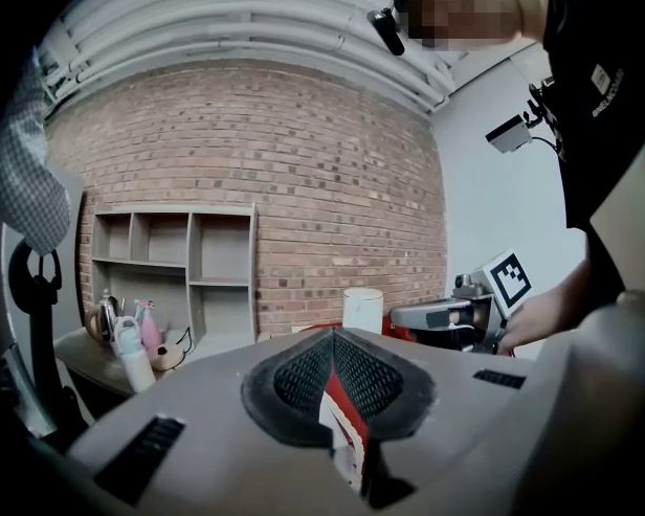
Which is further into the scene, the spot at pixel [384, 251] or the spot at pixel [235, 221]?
spot at pixel [384, 251]
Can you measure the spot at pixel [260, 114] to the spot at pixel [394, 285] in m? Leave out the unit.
1.329
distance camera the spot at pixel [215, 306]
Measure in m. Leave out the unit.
0.657
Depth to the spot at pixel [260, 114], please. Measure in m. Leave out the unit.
0.679
